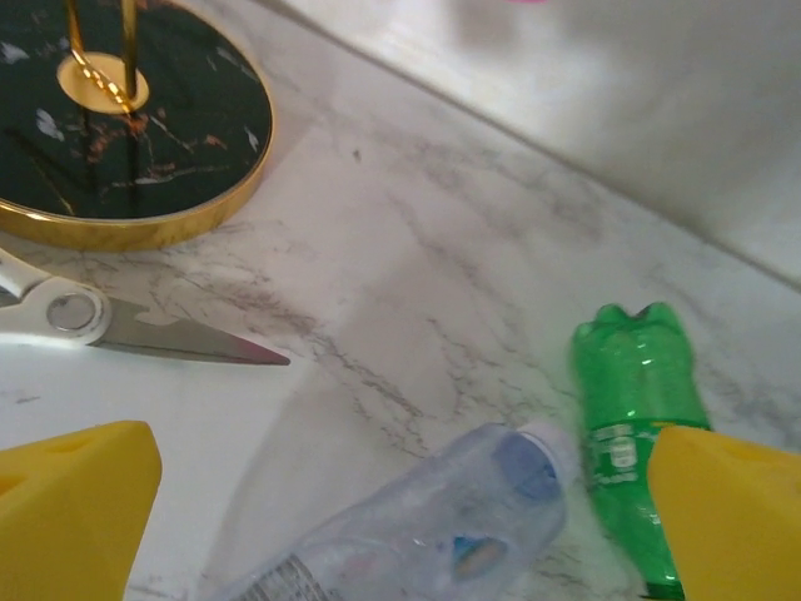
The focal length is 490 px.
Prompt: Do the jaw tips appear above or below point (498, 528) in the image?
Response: The jaw tips appear above point (498, 528) in the image.

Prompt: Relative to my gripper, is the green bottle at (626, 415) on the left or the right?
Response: The green bottle at (626, 415)? right.

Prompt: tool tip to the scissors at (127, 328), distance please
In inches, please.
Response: Something like 5.9 in.

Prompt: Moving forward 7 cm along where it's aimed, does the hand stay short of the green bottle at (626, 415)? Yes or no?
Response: Yes

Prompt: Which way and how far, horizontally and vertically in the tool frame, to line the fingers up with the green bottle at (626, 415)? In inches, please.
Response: It's 4.3 in right and 3.7 in down.

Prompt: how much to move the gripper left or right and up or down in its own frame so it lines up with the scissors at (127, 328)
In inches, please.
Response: Move the gripper 4.4 in left and 1.3 in down.

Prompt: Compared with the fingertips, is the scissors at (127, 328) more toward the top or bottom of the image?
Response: The scissors at (127, 328) is closer to the top edge than the fingertips.

